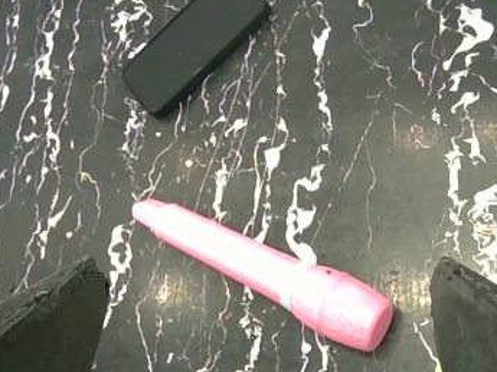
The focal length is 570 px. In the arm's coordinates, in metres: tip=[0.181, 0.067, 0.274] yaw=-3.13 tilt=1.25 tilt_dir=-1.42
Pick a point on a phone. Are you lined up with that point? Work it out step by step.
Phone: pixel (228, 10)
Where the gripper would land if lowered straight down: (422, 352)
Gap right in the image ≈ -0.148 m
Gap up in the image ≈ 0.312 m
Image right, in the arm's axes = (cos(yaw), sin(yaw)) = (cos(-3.13), sin(-3.13)) = (-1.000, -0.012)
Image up, in the arm's axes = (-sin(yaw), cos(yaw)) = (0.012, -1.000)
Move = gap right * image right + gap up * image up = -0.148 * (-1.000, -0.012) + 0.312 * (0.012, -1.000) = (0.152, -0.310) m
New position = tip + move = (0.181, 0.067) + (0.152, -0.310) = (0.333, -0.243) m
Length of the move = sqrt(0.152^2 + (-0.310)^2) = 0.345 m
Lined up (within 0.02 m)? 0.345 >= 0.02, so no
